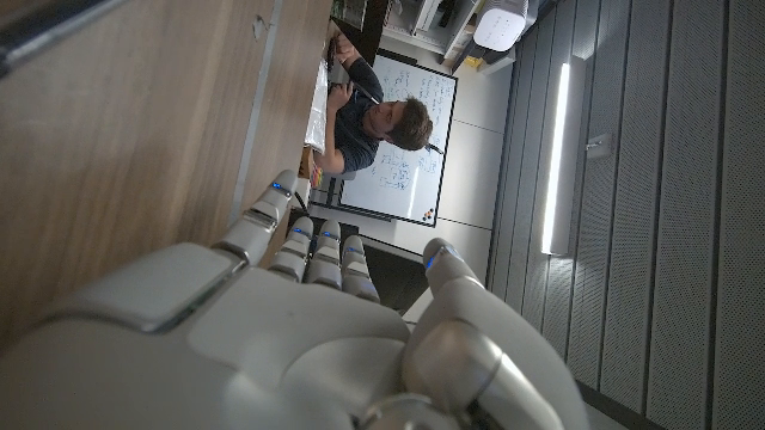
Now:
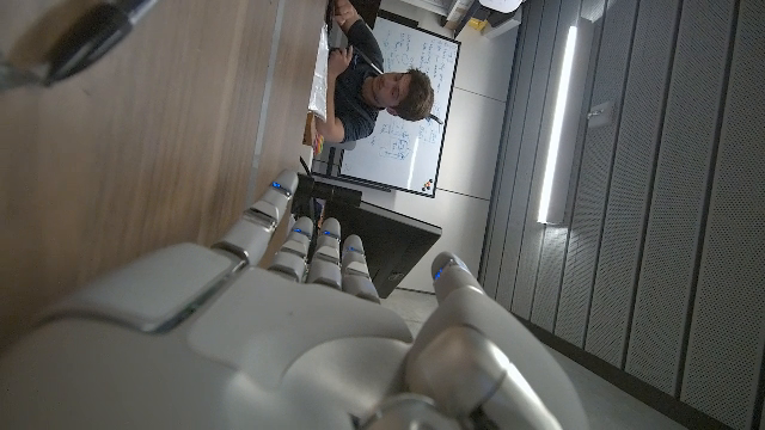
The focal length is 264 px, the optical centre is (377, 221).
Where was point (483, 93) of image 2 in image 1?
[482, 126]
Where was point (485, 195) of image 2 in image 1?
[487, 225]
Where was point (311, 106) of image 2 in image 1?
[308, 140]
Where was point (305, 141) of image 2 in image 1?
[301, 174]
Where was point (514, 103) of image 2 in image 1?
[512, 134]
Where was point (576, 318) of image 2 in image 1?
[588, 356]
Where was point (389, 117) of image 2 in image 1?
[389, 148]
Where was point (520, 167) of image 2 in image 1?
[521, 197]
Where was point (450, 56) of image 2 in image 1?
[448, 91]
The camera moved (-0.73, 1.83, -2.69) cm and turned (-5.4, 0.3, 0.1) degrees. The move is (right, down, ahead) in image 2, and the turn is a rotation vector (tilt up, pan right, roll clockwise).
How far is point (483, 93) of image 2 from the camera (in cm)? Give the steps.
In image 1: (482, 126)
Lens distortion: small, but non-square pixels can throw off triangulation
Depth by eye ≈ 237.7 cm
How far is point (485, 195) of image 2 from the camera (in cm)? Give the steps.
In image 1: (487, 225)
Lens distortion: small
With the camera's turn undone = (487, 225) rotated by (5.4, -0.3, -0.1) degrees = (486, 200)
Shift in y = 200 - 195 = 5 px, too small to triangulate
Depth by eye ≈ 239.4 cm
